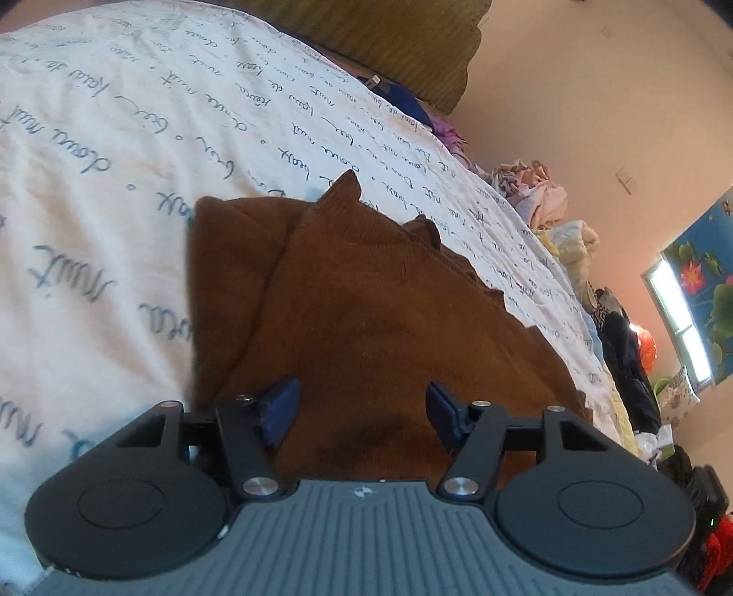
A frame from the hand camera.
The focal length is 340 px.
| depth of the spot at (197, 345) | 13 cm |
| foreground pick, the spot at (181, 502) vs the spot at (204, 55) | the spot at (181, 502) |
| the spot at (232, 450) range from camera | 7 cm |
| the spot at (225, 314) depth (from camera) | 14 cm |
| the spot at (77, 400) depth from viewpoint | 9 cm |
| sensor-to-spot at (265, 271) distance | 17 cm |
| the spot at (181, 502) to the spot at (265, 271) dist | 13 cm |
